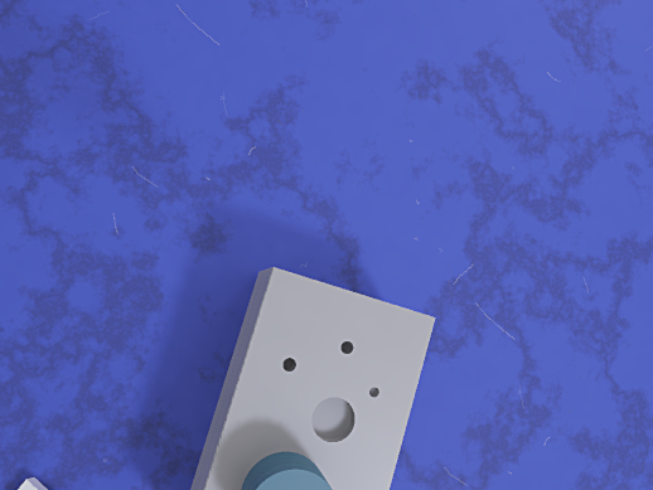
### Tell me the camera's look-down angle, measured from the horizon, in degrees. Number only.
78

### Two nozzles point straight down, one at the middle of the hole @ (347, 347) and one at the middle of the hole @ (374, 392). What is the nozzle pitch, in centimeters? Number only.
2.3

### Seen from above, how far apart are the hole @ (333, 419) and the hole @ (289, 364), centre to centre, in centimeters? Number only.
3.1

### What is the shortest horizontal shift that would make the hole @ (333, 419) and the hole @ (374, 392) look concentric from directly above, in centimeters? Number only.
2.2

